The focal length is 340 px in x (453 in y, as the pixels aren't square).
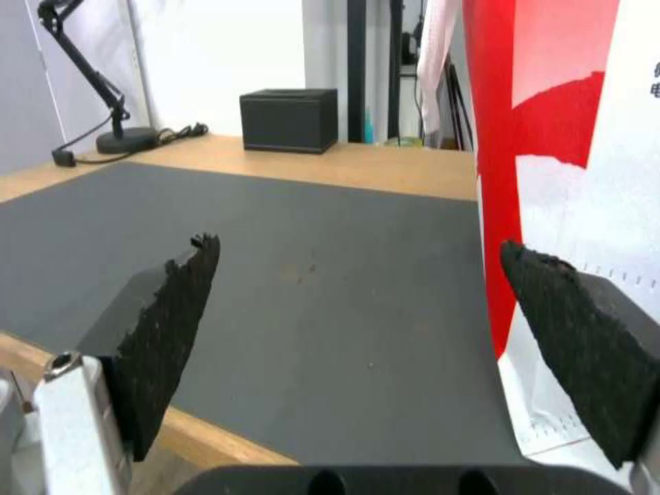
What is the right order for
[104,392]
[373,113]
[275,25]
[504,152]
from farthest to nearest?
[373,113]
[275,25]
[504,152]
[104,392]

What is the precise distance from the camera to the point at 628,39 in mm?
148

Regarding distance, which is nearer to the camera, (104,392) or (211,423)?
(104,392)

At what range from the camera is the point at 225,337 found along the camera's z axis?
1.007ft

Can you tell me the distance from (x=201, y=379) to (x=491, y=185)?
0.24 metres

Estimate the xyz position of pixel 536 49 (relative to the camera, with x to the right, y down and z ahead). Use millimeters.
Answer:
(105, -78, 173)

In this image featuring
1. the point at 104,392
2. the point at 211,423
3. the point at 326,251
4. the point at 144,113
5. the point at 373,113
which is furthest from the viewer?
the point at 373,113

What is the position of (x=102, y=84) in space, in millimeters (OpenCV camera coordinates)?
(-588, -315, 846)

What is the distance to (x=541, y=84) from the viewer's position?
173 millimetres

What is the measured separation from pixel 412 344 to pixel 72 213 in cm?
55.8

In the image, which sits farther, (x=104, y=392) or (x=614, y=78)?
(x=614, y=78)

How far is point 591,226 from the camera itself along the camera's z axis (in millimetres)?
169

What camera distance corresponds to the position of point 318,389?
26.0 cm

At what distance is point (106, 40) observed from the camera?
0.98m

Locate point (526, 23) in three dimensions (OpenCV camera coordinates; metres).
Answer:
(0.101, -0.089, 0.175)

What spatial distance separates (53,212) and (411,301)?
58.0 centimetres

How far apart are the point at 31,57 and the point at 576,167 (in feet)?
4.76

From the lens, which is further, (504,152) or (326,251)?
(326,251)

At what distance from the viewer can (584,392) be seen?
0.09 metres

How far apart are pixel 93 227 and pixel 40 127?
855mm

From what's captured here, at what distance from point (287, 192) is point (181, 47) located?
61.7 centimetres

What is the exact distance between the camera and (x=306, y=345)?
29.7cm

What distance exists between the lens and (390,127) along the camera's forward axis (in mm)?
1447
